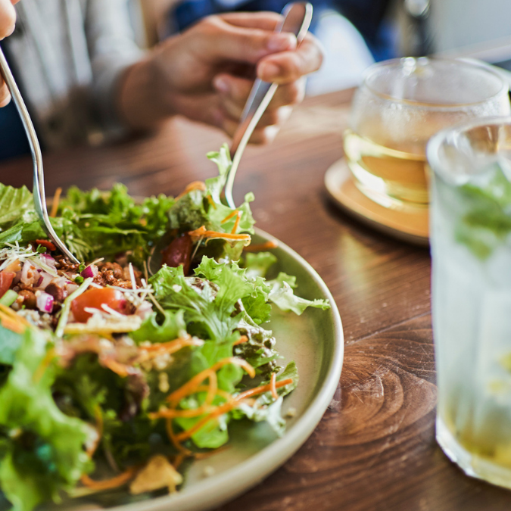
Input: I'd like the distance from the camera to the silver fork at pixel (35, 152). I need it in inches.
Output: 12.5
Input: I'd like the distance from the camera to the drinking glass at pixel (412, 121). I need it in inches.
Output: 15.3
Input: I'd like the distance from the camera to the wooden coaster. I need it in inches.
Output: 16.4
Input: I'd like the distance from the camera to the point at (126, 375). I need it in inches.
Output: 9.4
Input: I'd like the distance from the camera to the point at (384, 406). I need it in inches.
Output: 10.6
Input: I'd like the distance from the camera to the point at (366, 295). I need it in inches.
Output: 13.6
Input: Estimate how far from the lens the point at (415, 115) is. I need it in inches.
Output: 15.2
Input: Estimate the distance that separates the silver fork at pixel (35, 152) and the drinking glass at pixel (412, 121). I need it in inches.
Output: 8.5
